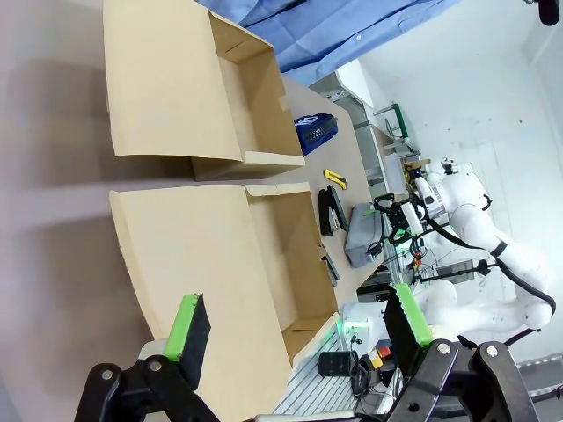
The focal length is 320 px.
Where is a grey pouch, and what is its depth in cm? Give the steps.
Pixel: (364, 233)
Edges: (348, 232), (379, 239)
Apparent size = √((379 - 348)² + (239 - 232)²) = 32 px
Physical size ≈ 8.9 cm
Depth = focal length × physical size / apparent size = 320 × 8.9 / 32 = 89.0 cm
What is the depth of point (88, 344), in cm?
25.7
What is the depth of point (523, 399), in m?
0.062
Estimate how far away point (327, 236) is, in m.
0.765
